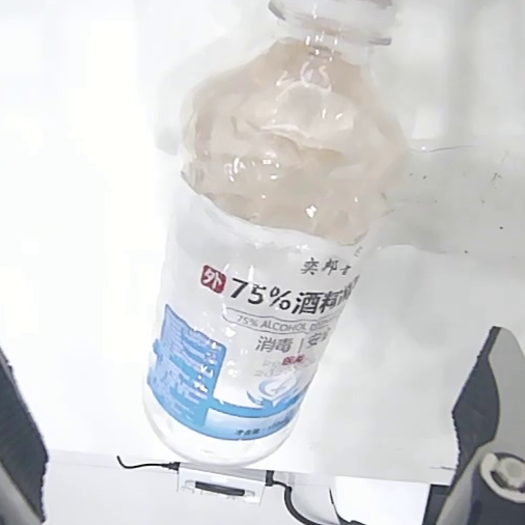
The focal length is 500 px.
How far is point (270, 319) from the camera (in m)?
0.143
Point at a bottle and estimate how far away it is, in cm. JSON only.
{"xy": [293, 149], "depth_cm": 12.0}
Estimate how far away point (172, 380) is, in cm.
17.1
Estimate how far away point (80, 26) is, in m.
0.155
